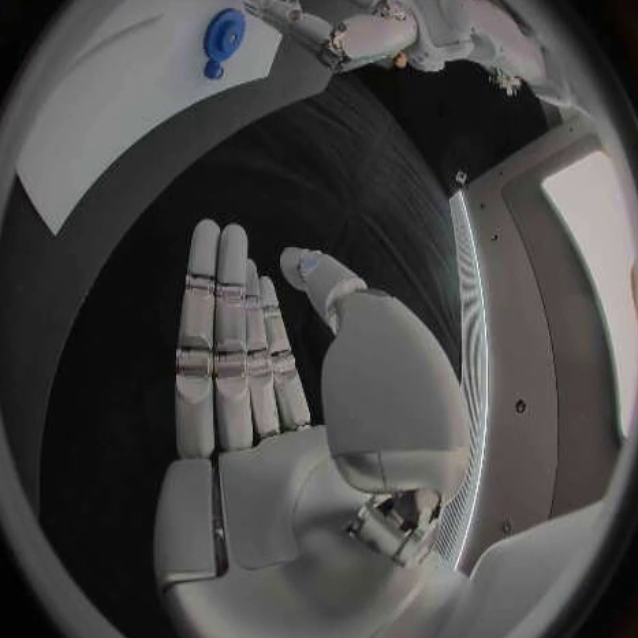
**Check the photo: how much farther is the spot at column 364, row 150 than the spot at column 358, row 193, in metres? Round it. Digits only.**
0.15

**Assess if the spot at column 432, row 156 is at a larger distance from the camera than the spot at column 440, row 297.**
Yes

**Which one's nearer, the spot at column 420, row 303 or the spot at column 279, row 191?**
spot at column 279, row 191

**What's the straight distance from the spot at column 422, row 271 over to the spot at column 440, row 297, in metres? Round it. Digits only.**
0.28

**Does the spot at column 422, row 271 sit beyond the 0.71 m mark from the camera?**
Yes

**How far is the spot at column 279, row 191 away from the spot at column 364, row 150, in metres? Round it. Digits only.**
0.84

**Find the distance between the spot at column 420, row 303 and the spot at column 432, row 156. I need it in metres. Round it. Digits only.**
2.15

